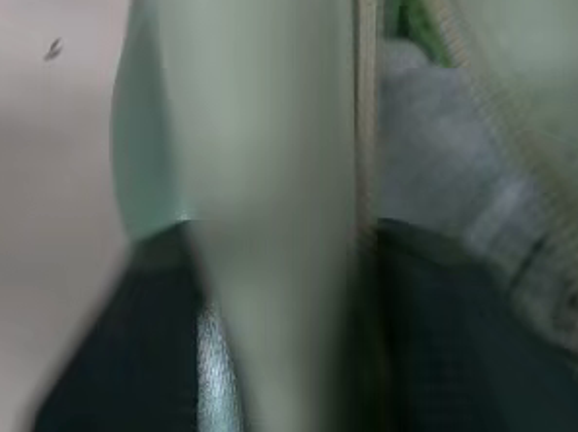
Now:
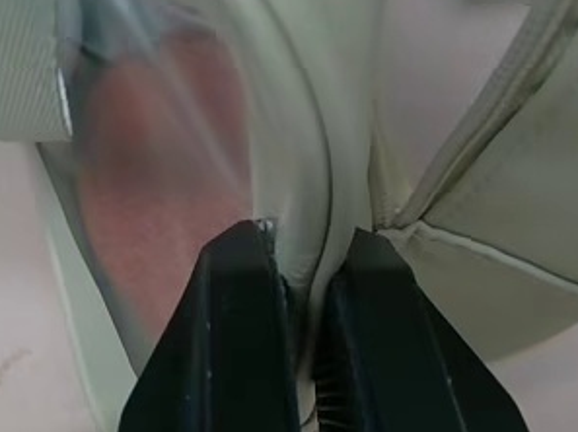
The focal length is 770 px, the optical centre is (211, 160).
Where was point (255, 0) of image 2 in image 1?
moved
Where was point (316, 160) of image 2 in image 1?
moved
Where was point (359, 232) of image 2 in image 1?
on the gripper
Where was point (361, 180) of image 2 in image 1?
moved
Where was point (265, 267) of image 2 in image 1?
on the gripper
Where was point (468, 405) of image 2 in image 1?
on the gripper
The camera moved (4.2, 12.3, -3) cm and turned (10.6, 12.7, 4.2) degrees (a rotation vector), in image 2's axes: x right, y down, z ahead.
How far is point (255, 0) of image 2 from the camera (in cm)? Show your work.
Same point in image 1: it moved, so can't triangulate
Depth ≈ 7.1 cm
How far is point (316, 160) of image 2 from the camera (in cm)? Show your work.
Same point in image 1: it moved, so can't triangulate
Depth ≈ 7.6 cm
